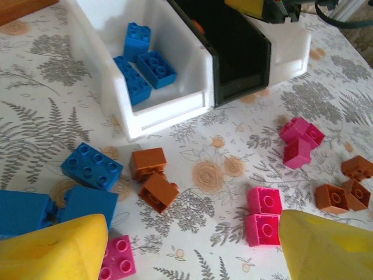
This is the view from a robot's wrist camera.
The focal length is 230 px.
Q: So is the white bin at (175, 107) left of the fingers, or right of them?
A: Left
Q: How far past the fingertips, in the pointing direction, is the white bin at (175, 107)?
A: 0.179 m
